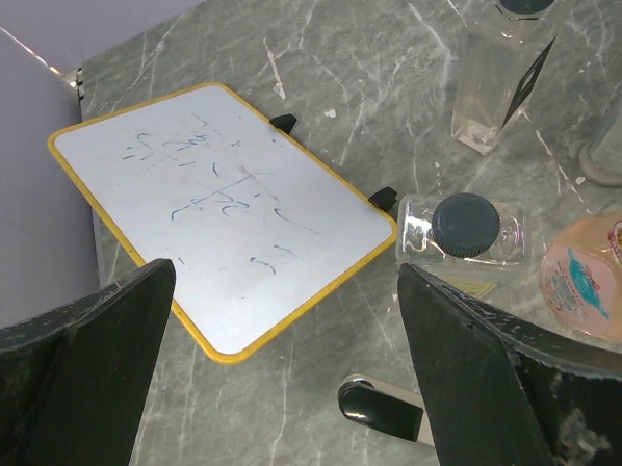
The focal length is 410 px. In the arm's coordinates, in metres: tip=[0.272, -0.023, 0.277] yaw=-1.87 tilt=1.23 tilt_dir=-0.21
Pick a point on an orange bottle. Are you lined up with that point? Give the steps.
Orange bottle: at (581, 267)
Where the gripper would land, going straight down: (365, 331)
Offset right in the image ≈ 0.154 m
Offset up in the image ≈ 0.029 m
Image right, in the arm's axes = (cos(yaw), sin(yaw)) = (cos(-1.87), sin(-1.87)) = (-0.295, -0.956)
Image up, in the arm's axes = (-sin(yaw), cos(yaw)) = (0.956, -0.295)
Move = offset right × image right + offset up × image up = 0.154 × (-0.295, -0.956) + 0.029 × (0.956, -0.295) = (-0.018, -0.156) m
Target = tip + move = (0.272, -0.023) + (-0.018, -0.156) = (0.254, -0.179) m
Distance to move = √((-0.018)² + (-0.156)²) = 0.157 m
Lined up (within 0.02 m)? 0.157 ≥ 0.02, so no
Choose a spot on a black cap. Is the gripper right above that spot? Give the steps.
Black cap: at (466, 221)
Where the gripper would land, going straight down: (365, 331)
Offset right in the image ≈ 0.075 m
Offset up in the image ≈ 0.042 m
Image right, in the arm's axes = (cos(yaw), sin(yaw)) = (cos(-1.87), sin(-1.87)) = (-0.295, -0.956)
Image up, in the arm's axes = (-sin(yaw), cos(yaw)) = (0.956, -0.295)
Move = offset right × image right + offset up × image up = 0.075 × (-0.295, -0.956) + 0.042 × (0.956, -0.295) = (0.018, -0.084) m
Target = tip + move = (0.272, -0.023) + (0.018, -0.084) = (0.290, -0.107) m
Distance to move = √(0.018² + (-0.084)²) = 0.086 m
Lined up (within 0.02 m)? 0.086 ≥ 0.02, so no
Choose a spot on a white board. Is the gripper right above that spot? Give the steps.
White board: at (190, 177)
Where the gripper would land, going straight down: (365, 331)
Offset right in the image ≈ -0.148 m
Offset up in the image ≈ 0.136 m
Image right, in the arm's axes = (cos(yaw), sin(yaw)) = (cos(-1.87), sin(-1.87)) = (-0.295, -0.956)
Image up, in the arm's axes = (-sin(yaw), cos(yaw)) = (0.956, -0.295)
Move = offset right × image right + offset up × image up = -0.148 × (-0.295, -0.956) + 0.136 × (0.956, -0.295) = (0.174, 0.101) m
Target = tip + move = (0.272, -0.023) + (0.174, 0.101) = (0.446, 0.078) m
Distance to move = √(0.174² + 0.101²) = 0.201 m
Lined up (within 0.02 m)? 0.201 ≥ 0.02, so no
